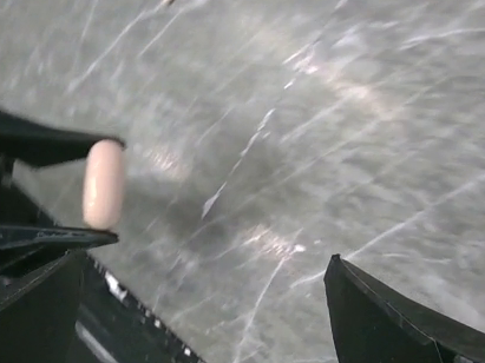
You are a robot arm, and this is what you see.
Tell me the sideways offset of the held case at pixel x=103, y=184 relative to the end effector.
[A] 0.060 m to the right
[B] 0.060 m to the left
[B]
By how much should the gripper move forward to bring its tips level with the held case at pixel x=103, y=184?
[A] 0.097 m
[B] 0.057 m
[A]
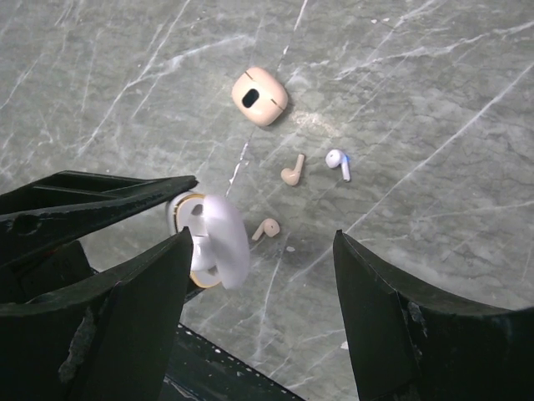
Tell me the sideways offset of the beige case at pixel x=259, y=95 relative to the end effector.
0.009 m to the left
By how much should the gripper move forward to bring its tips level with the beige case?
[A] 0.836 m
[B] 0.395 m
[C] 0.187 m
[D] 0.088 m
[C]
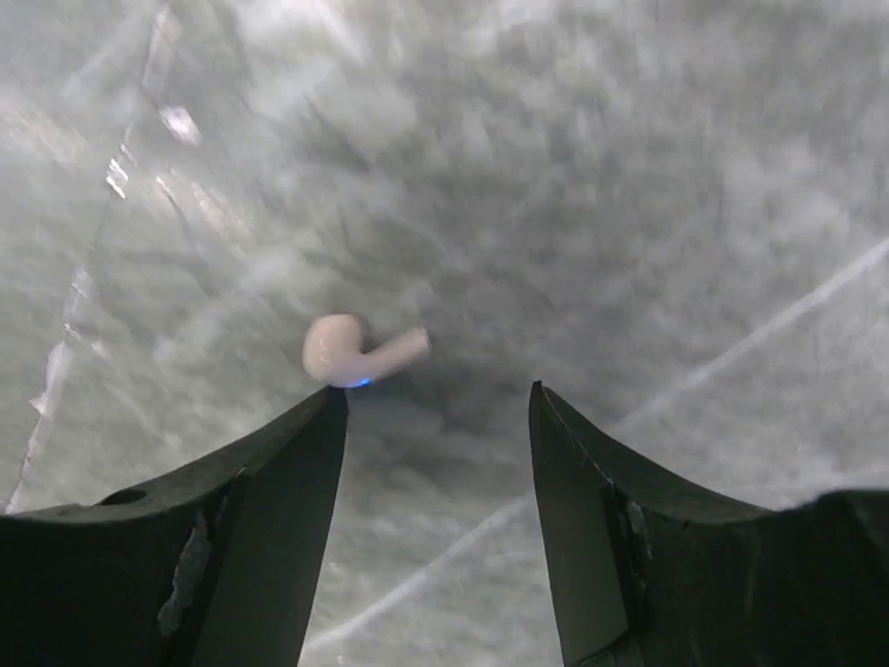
Tell me the sideways offset of the pale beige earbud relative to the end effector.
[A] 0.021 m to the left
[B] 0.021 m to the right
[A]
By how much should the gripper move forward to bring its tips level with the pale beige earbud?
0.008 m
